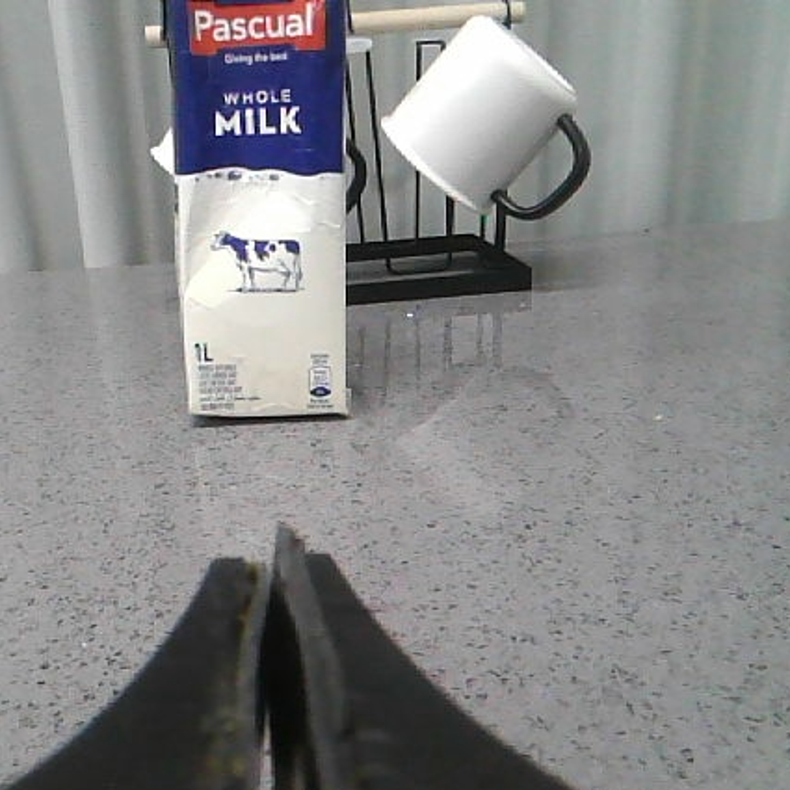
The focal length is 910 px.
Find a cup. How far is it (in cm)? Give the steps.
Location: (486, 106)
Edge pixels: (428, 69), (573, 192)
Span in pixels = √((573 − 428)² + (192 − 69)²) = 190 px
True span ≈ 11.5 cm
Depth = focal length × true span ÷ span in pixels = 910 × 11.5 ÷ 190 = 55.1 cm
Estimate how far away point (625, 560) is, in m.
0.295
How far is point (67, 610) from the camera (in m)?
0.290
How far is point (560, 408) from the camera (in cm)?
41.7
